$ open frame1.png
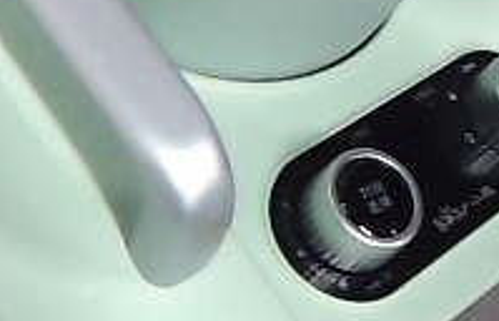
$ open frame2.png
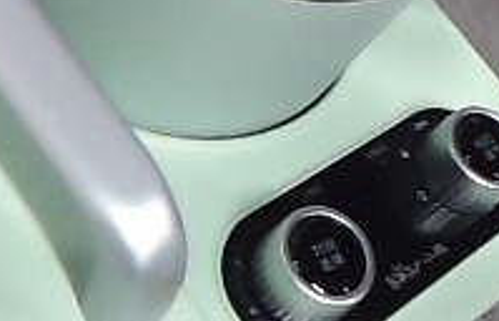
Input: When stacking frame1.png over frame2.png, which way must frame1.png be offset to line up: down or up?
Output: down
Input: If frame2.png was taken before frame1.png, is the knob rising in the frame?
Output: yes
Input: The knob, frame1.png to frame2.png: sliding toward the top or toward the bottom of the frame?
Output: toward the bottom
